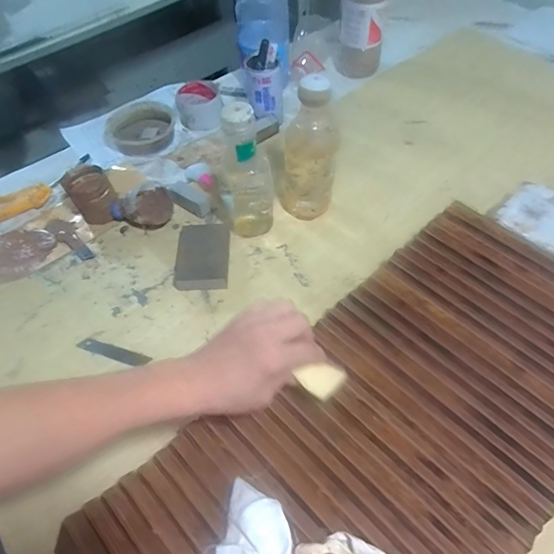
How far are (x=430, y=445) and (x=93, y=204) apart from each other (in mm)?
567

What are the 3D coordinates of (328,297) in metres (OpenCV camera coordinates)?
(0.070, 0.027, 0.587)

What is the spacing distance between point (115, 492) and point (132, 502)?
21 millimetres

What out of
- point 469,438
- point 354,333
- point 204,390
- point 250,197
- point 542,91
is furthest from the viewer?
point 542,91

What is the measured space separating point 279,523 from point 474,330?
29.0 cm

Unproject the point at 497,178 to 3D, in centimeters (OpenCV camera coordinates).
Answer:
(34.9, -15.5, 67.9)

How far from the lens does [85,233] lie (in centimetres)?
68.2

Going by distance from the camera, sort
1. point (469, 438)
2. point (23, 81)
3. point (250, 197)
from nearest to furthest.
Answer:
1. point (469, 438)
2. point (250, 197)
3. point (23, 81)

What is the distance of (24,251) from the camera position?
2.191 feet

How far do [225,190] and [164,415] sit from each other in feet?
1.036

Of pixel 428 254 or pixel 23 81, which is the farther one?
pixel 23 81

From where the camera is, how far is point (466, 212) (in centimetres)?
58.1

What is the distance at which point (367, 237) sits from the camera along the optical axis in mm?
626

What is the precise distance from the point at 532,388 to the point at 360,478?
0.670 feet

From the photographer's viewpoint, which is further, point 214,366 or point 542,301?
point 542,301

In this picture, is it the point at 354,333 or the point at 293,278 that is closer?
the point at 354,333

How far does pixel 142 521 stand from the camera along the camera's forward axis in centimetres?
39.2

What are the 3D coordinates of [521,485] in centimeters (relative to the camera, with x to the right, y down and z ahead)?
(22.9, 19.4, 40.1)

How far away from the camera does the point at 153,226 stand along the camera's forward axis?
0.668m

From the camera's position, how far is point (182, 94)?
80.9cm

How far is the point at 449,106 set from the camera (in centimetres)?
77.2

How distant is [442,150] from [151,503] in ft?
2.169

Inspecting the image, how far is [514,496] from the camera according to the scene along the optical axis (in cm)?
39.6
